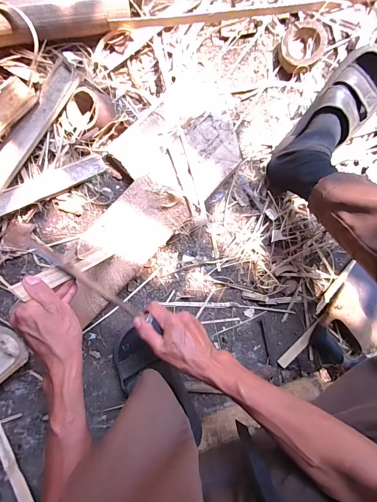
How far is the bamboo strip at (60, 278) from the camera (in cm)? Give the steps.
Edge pixels: (15, 296), (112, 250)
True size: about 15.8 cm
Size in pixels = sqrt((112 - 15)^2 + (296 - 250)^2) = 107 px
Focal length: about 300 px
Distance = focal length * true size / size in pixels = 300 * 15.8 / 107 = 44.3 cm
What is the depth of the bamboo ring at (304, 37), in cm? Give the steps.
Edge pixels: (297, 22), (297, 72)
True size: about 10.3 cm
Size in pixels = 72 - 22 = 50 px
Distance = focal length * true size / size in pixels = 300 * 10.3 / 50 = 61.8 cm
